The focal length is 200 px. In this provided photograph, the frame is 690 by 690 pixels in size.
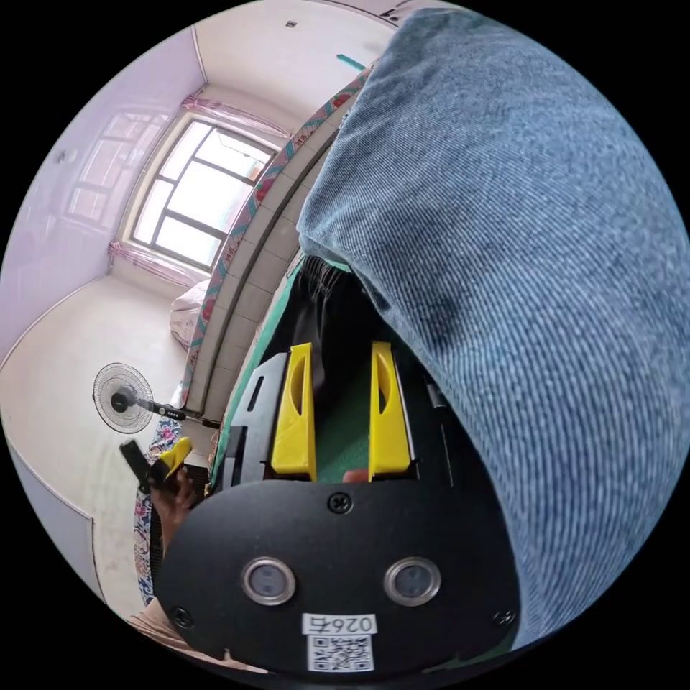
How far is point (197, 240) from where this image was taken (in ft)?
8.339

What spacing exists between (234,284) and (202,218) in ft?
8.384

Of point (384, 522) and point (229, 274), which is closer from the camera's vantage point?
point (384, 522)

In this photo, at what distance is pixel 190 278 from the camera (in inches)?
102.47

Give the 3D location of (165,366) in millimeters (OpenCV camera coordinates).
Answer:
(-2321, 212, 1962)

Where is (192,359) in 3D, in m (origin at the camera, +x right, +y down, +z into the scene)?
(-1.291, 0.084, 1.395)

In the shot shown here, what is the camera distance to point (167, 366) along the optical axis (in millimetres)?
1984

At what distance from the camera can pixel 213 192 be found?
2224mm

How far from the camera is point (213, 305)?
1.263 meters

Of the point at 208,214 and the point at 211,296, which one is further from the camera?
the point at 208,214

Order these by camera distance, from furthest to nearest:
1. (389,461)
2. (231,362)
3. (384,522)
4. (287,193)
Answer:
(231,362), (287,193), (389,461), (384,522)

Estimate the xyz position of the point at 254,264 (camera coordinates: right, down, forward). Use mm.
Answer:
(-638, -577, 1229)

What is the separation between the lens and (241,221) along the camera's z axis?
1054 millimetres

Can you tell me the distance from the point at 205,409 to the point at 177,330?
142.2cm

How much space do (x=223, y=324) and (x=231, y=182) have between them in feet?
9.019

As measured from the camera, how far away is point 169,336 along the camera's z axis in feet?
7.473

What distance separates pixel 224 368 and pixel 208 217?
9.021 ft

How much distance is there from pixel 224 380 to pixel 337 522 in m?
1.891

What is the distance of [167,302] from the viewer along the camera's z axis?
8.506ft

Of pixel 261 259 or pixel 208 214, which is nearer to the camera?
pixel 261 259

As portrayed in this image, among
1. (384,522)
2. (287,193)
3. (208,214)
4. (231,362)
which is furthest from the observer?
(208,214)

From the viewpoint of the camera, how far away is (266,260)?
1246 mm

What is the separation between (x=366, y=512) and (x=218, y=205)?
389.8 centimetres
